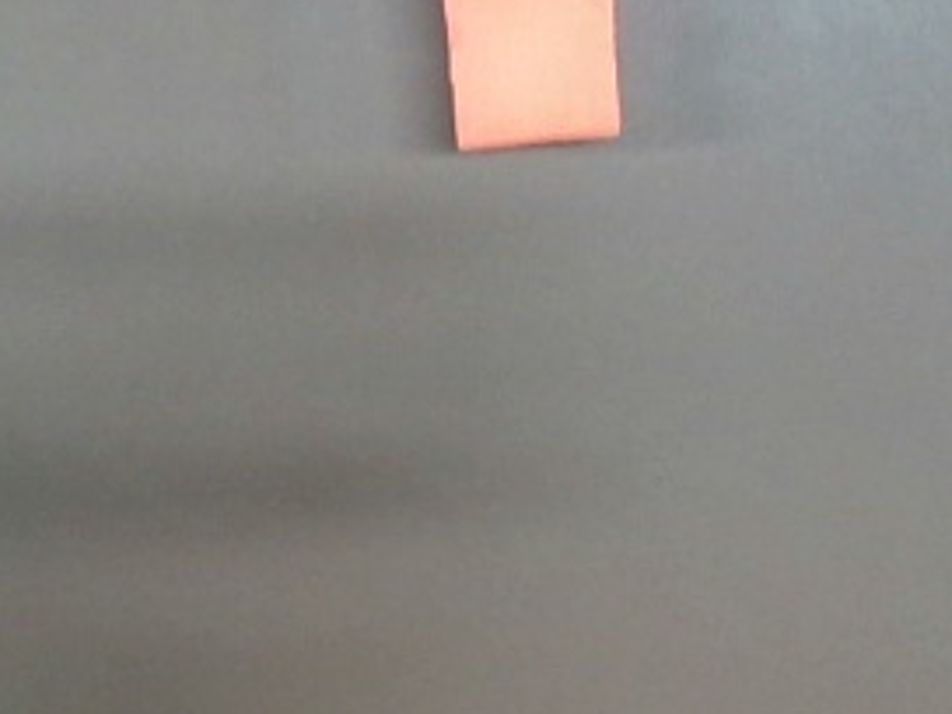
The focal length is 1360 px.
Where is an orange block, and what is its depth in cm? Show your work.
Pixel: (526, 22)
Opposite edges: (449, 58), (613, 43)
Apparent span = sqrt((613 - 449)**2 + (58 - 43)**2) = 165 px
Real span ~ 5.8 cm
Distance = focal length * real span / apparent span = 1360 * 5.8 / 165 = 47.8 cm
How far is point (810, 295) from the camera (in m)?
0.554
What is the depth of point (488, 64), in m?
0.476
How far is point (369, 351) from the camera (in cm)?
56.6
